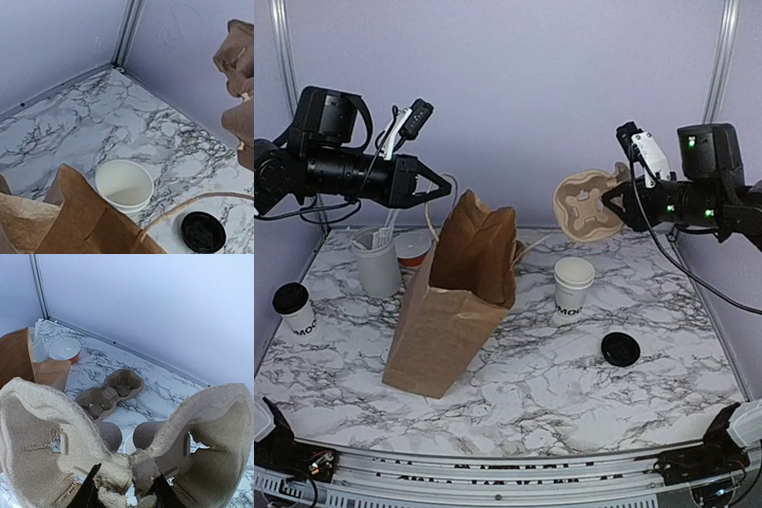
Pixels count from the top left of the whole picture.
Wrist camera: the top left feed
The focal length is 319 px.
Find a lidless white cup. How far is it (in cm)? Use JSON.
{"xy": [124, 185], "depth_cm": 47.0}
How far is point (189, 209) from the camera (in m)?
0.64
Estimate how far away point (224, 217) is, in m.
0.65
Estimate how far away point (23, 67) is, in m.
0.63
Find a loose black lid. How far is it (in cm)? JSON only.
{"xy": [203, 232], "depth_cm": 60.0}
